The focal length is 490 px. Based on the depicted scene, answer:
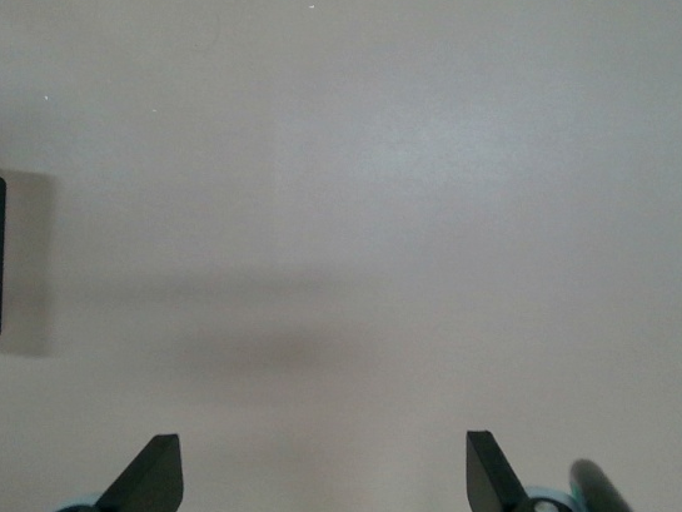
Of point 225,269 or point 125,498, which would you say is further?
point 225,269

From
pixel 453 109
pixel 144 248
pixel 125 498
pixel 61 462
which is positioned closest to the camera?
pixel 125 498

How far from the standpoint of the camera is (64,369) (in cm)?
68.4

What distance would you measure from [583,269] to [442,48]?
343 millimetres

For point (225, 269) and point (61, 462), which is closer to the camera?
point (225, 269)

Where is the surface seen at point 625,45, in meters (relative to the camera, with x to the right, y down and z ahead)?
(0.358, -0.265, 0.598)

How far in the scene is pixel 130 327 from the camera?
672 millimetres

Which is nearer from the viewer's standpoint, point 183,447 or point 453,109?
point 453,109

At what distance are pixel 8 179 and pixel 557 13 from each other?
0.744 m

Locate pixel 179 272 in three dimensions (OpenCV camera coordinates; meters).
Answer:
(-0.217, 0.022, 0.659)

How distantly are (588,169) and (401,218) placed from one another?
252mm

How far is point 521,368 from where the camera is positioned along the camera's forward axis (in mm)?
653

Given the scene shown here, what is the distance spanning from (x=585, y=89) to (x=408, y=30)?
237 mm

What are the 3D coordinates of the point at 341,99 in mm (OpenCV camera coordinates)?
(0, -200, 623)

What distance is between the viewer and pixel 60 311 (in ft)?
2.210

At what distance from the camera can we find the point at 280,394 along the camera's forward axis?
674 millimetres

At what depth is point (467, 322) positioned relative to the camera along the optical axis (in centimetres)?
64.9

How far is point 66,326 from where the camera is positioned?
67.6cm

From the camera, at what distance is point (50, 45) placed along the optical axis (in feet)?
2.073

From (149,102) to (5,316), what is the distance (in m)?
0.358

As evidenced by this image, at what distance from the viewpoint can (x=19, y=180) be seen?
2.146 feet

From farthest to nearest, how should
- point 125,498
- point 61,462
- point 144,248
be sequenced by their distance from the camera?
point 61,462
point 144,248
point 125,498

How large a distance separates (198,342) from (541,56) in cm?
58.6
